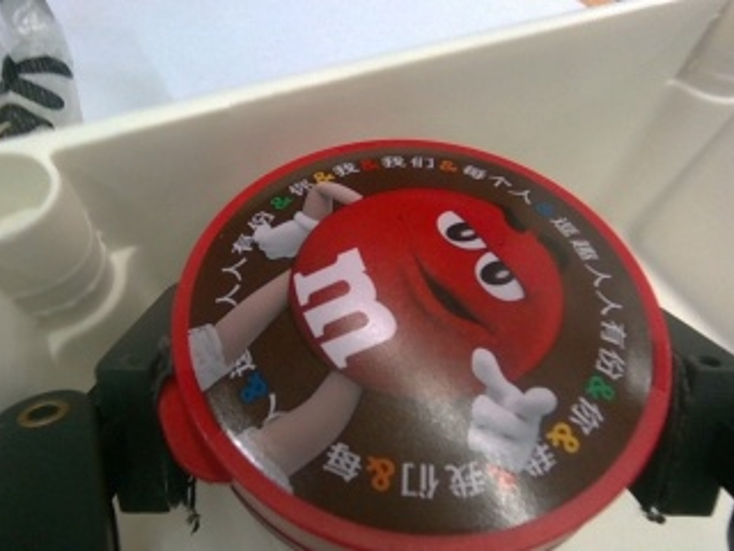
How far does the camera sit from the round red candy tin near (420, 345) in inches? 2.2 in
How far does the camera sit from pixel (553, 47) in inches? 4.3 in
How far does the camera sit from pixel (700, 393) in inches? 2.7 in
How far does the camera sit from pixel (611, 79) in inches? 5.0 in
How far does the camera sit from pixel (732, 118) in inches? 5.6 in
